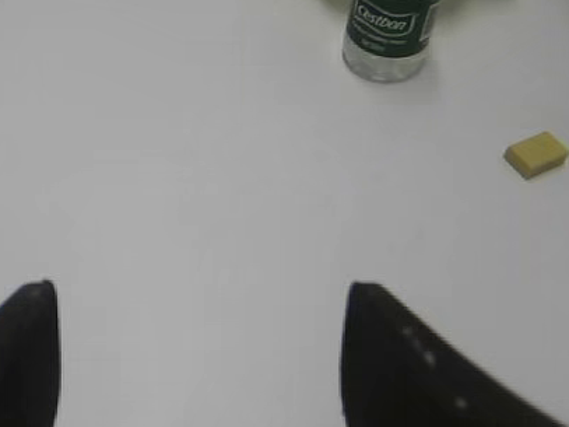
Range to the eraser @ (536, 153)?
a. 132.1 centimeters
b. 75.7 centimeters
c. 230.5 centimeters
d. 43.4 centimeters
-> d
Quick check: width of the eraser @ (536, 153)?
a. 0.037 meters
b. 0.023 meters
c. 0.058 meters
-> b
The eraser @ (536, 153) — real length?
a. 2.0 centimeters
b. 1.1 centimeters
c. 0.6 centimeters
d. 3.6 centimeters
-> d
